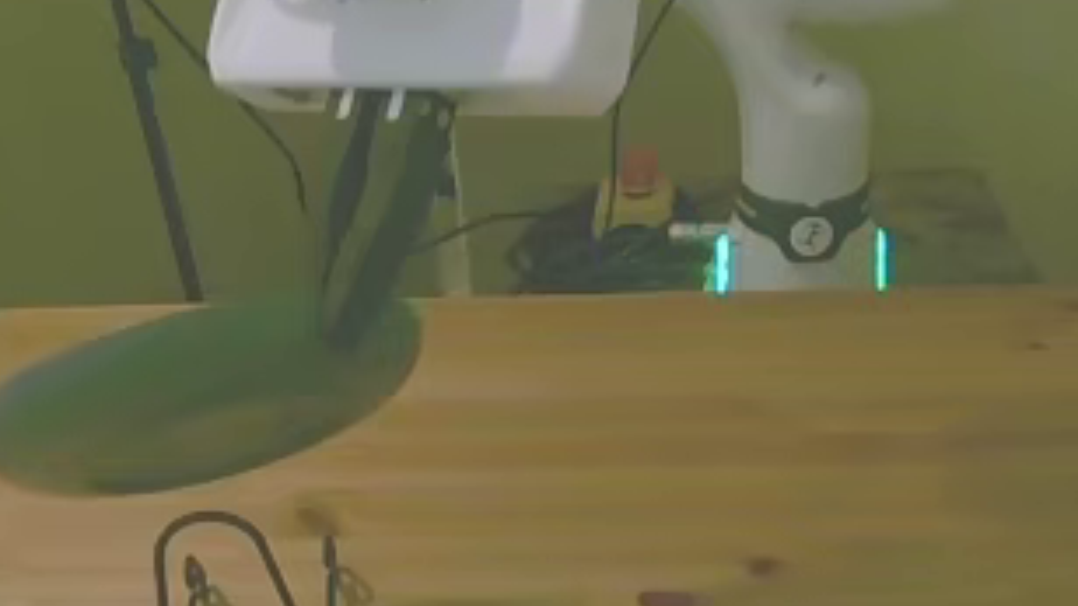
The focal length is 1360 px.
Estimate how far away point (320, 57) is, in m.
0.529
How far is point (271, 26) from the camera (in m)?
0.548
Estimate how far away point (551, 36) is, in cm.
46.3
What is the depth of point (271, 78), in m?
0.568
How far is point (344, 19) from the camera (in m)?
0.524
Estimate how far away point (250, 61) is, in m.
0.554
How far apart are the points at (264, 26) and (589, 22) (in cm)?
16.5
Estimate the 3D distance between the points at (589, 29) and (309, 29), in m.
0.137
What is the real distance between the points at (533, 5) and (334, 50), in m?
0.096
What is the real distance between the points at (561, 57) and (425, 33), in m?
0.065
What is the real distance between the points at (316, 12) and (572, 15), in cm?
12.8
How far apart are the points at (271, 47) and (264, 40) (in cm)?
0.6
